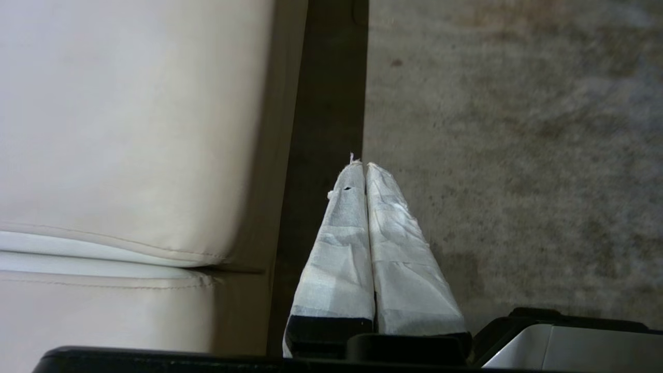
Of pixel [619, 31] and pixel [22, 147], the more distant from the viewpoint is pixel [619, 31].
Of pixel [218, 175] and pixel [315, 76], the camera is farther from pixel [315, 76].
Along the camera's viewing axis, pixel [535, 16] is 791 mm out.
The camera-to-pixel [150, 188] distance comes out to 255 mm.
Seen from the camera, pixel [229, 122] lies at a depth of 275 mm.
